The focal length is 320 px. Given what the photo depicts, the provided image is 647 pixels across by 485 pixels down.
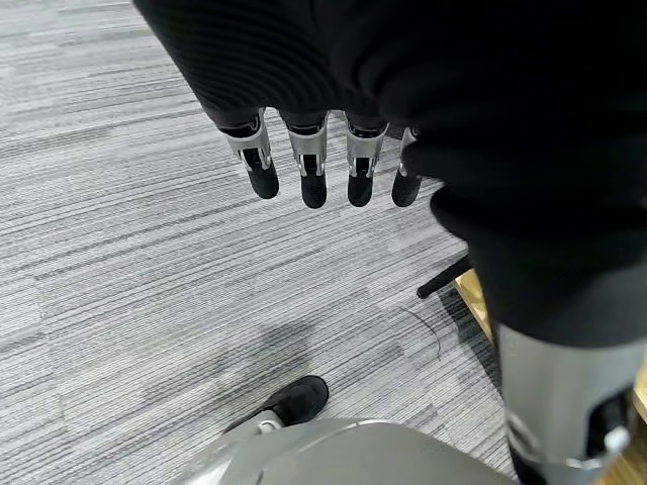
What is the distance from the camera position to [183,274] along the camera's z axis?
585 mm

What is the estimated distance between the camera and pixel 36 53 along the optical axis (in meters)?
0.717

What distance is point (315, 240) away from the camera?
662 mm

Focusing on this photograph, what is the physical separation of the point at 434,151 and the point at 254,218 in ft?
2.045

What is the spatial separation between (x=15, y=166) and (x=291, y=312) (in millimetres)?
602

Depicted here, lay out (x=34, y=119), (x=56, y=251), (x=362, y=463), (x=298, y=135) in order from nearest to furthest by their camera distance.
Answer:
(x=362, y=463) → (x=298, y=135) → (x=56, y=251) → (x=34, y=119)

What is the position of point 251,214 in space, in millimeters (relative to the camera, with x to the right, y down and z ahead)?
(-165, -96, 656)

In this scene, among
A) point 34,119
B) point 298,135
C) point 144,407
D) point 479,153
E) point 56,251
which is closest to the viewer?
point 479,153

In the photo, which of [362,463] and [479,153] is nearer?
[479,153]

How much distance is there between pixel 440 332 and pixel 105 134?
2.646 ft

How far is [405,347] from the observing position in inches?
24.15

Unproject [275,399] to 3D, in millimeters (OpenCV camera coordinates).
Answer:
(-91, 229, 522)

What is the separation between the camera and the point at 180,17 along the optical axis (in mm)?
65

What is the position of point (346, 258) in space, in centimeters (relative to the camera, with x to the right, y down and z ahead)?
(3.3, -0.5, 66.2)

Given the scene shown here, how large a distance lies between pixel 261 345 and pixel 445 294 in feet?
1.284

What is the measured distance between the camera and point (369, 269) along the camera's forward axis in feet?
2.172

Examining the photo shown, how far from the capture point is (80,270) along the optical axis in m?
0.555

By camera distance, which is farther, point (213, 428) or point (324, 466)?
point (213, 428)

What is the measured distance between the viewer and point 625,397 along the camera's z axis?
6.2 cm

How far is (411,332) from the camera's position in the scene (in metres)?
0.627

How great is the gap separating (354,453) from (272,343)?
46.2cm

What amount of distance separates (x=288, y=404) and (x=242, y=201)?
1.335ft

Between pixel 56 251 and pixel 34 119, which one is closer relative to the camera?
pixel 56 251
